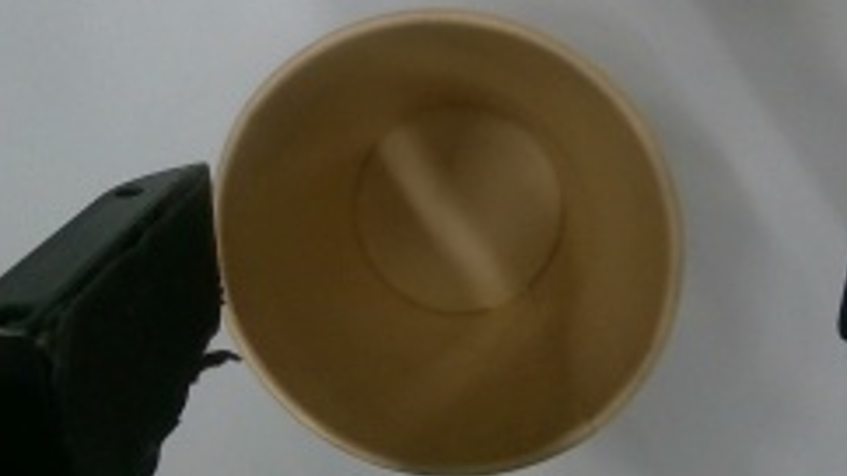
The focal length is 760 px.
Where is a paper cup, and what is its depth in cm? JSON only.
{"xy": [449, 236], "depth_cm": 19.6}
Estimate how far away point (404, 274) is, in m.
0.196
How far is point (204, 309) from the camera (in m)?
0.090
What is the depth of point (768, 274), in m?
0.197
